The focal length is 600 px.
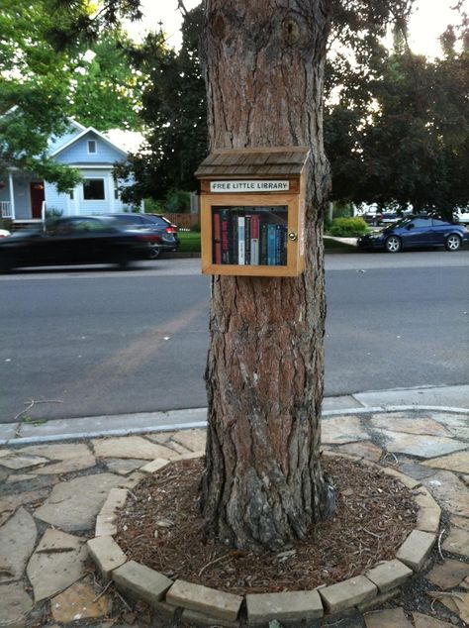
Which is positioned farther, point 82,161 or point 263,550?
point 82,161

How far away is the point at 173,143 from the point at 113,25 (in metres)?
16.4

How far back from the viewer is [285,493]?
9.53 feet

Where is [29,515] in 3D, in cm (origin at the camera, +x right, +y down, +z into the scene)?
(-117, 115, 343)

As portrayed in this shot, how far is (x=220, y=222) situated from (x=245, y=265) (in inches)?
8.5

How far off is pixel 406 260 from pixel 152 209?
89.3ft

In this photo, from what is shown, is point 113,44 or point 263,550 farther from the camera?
point 113,44

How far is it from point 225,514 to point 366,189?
2170 cm

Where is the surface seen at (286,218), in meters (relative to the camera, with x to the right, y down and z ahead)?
(0.21, -0.39, 2.48)

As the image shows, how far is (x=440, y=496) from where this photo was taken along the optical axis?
11.6ft

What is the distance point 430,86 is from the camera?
520cm

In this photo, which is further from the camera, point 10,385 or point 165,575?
point 10,385

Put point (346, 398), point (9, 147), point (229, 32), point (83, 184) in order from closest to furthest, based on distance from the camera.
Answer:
point (229, 32) → point (346, 398) → point (9, 147) → point (83, 184)

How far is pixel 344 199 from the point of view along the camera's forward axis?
2553cm

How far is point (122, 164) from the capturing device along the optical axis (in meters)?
24.6

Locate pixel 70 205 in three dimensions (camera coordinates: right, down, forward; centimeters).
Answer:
(-966, -639, 3541)

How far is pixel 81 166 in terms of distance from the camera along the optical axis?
34625mm

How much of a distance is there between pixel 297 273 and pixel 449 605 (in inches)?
62.6

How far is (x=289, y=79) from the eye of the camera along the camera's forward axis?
260 cm

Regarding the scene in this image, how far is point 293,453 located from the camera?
2.91 meters

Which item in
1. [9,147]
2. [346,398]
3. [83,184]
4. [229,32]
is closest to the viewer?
[229,32]

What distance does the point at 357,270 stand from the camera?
48.8 feet

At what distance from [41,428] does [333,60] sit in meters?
18.9
